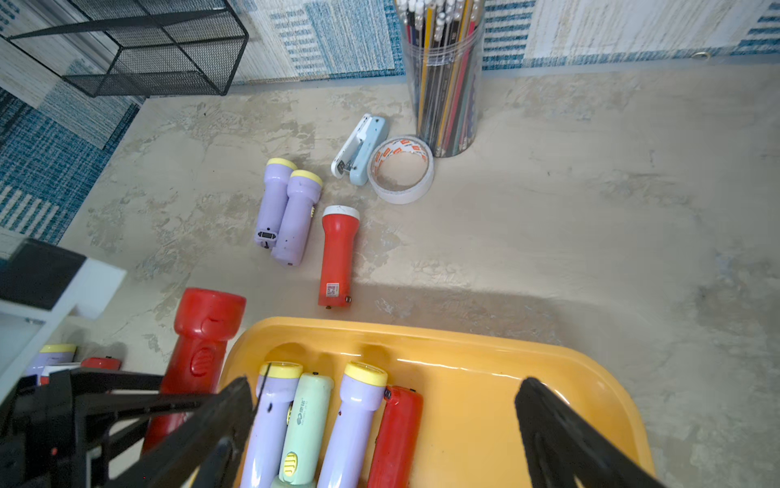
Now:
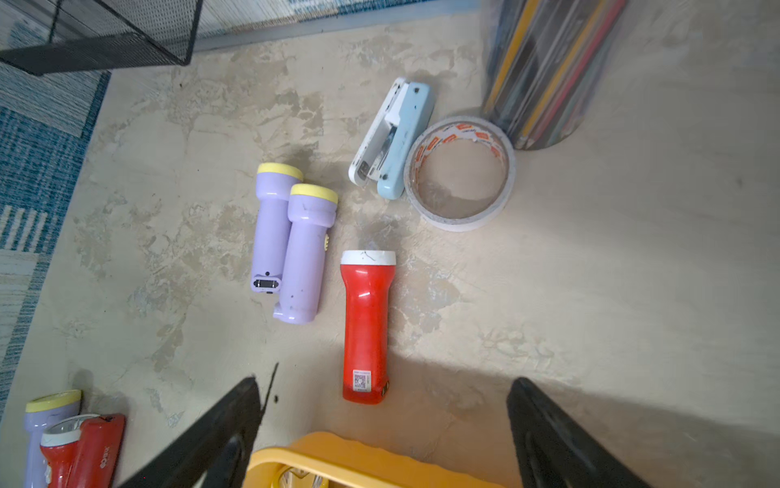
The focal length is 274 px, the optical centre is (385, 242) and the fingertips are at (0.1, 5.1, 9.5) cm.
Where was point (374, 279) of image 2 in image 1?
[345, 223]
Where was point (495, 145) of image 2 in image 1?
[423, 153]
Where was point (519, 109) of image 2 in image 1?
[431, 130]
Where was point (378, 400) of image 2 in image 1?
[343, 305]
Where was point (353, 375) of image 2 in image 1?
[326, 287]
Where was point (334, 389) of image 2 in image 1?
[311, 304]
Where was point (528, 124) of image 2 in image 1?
[438, 140]
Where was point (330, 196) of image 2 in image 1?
[318, 180]
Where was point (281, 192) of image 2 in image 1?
[283, 177]
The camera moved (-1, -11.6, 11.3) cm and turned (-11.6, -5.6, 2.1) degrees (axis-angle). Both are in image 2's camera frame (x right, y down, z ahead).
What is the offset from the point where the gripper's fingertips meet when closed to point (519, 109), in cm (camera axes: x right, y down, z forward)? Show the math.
Match in image 1: (431, 130)
Lens distortion: small
Corrected for the turn = (431, 130) rotated by (11.6, 5.6, -2.1) degrees = (460, 52)
Disparity in x = 460 − 519 = -59 px
Pixels from centre = 460 − 385 = 75 px
Depth = (focal length × move right − pixels from centre × move ahead) / disparity = (274 × (-1) − 75 × 11.3) / (-59) = (-274 − 847.5) / (-59) = -1121.5 / (-59) = 19.0 cm
Right of the camera ≈ 9.3 cm
Down from the camera ≈ -8.6 cm
From the fingertips = (right, down, depth) − fingertips = (9.3, -8.6, 19.0) − (0.1, 5.1, 9.5) = (9.2, -13.7, 9.5) cm
Between the fingers? no
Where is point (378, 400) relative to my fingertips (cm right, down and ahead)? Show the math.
Match in image 1: (343, 305)
Lens distortion: small
Corrected for the turn = (343, 305) rotated by (11.6, 5.6, -2.1) degrees = (372, 249)
Disparity in y = 249 − 400 = -151 px
Pixels from centre = 249 − 242 = 7 px
Depth = (focal length × move down − pixels from centre × move ahead) / disparity = (274 × (-11.6) − 7 × 11.3) / (-151) = (-3178.4 − 79.1) / (-151) = -3257.5 / (-151) = 21.6 cm
Right of the camera ≈ -0.5 cm
Down from the camera ≈ 11.6 cm
From the fingertips = (right, down, depth) − fingertips = (-0.5, 11.6, 21.6) − (0.1, 5.1, 9.5) = (-0.6, 6.5, 12.1) cm
Between the fingers? no
